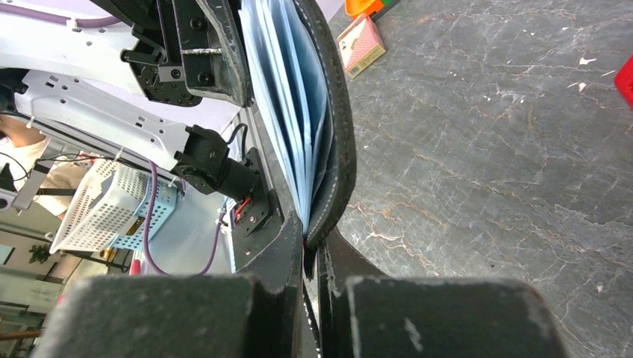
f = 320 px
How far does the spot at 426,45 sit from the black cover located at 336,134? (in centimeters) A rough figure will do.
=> Best guess: 39 centimeters.
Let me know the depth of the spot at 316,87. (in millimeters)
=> I'd say 95 millimeters.
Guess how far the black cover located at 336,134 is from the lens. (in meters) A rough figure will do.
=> About 0.09 meters.
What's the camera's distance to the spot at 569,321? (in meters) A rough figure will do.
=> The depth is 0.20 meters.
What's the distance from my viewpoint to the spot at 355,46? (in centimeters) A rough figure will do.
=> Approximately 51 centimeters.
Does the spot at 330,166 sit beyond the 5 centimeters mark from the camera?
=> Yes.
